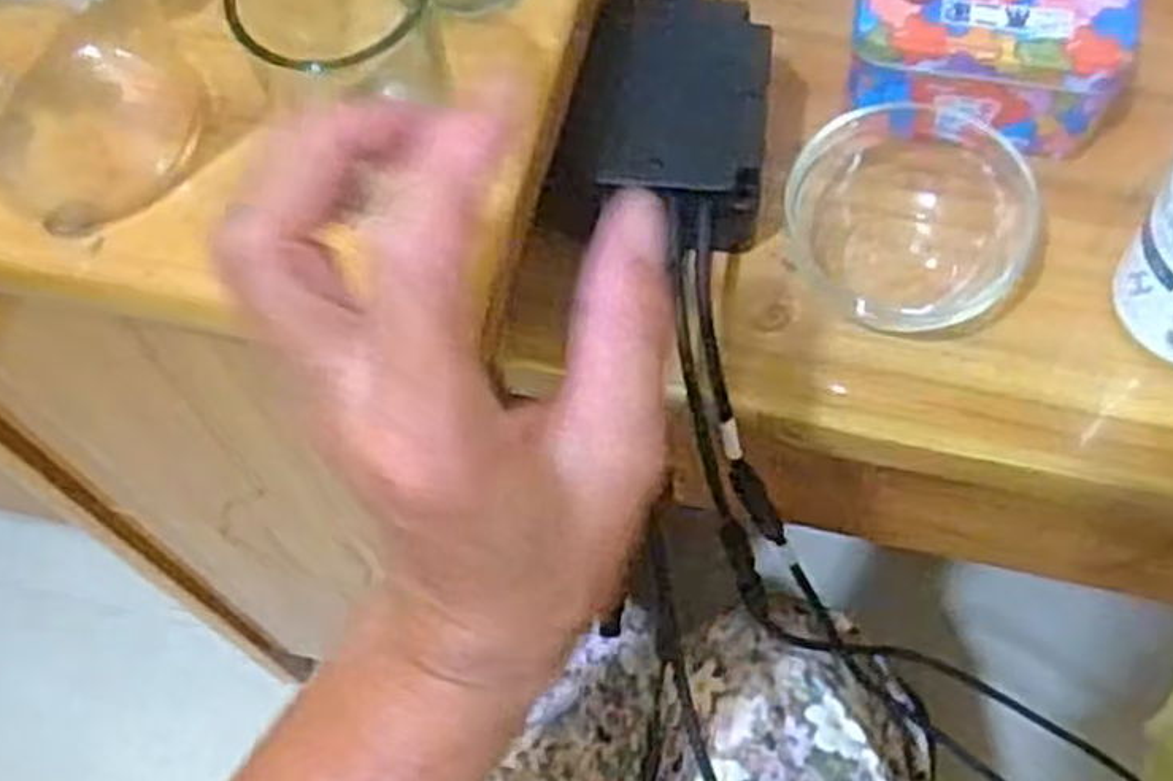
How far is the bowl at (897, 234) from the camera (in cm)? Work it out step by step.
Endpoints: (782, 221), (1043, 220)
Actual span ≈ 9.8 cm
Span in the image = √((1043 − 782)² + (221 − 220)²) = 261 px
Focal length ≈ 1210 px
Depth = focal length × actual span ÷ span in the image = 1210 × 9.8 ÷ 261 = 45.4 cm
